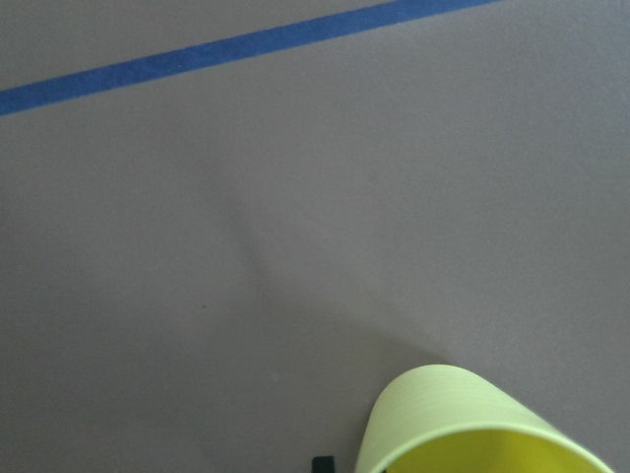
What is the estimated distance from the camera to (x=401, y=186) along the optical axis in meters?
0.20

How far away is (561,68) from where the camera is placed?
210mm

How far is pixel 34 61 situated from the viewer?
0.19 meters

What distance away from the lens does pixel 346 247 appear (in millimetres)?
199

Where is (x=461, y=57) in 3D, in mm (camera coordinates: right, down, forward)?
(66, -82, 207)

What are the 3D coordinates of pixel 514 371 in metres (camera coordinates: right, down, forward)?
(0.088, 0.058, 0.202)

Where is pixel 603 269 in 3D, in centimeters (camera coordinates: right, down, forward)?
(13.1, 1.4, 20.7)

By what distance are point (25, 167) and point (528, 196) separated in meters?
0.22

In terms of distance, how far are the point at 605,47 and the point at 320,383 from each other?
20.2 cm

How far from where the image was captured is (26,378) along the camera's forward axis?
0.19 metres

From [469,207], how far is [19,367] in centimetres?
20.4

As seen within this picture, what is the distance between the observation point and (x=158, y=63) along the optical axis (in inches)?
7.74

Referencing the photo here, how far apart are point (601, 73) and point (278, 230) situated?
0.17 meters

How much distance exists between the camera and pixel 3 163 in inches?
7.52

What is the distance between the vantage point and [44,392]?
189 millimetres

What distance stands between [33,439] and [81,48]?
16.5cm

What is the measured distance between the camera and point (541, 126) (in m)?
0.21

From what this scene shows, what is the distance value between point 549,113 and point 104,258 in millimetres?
207
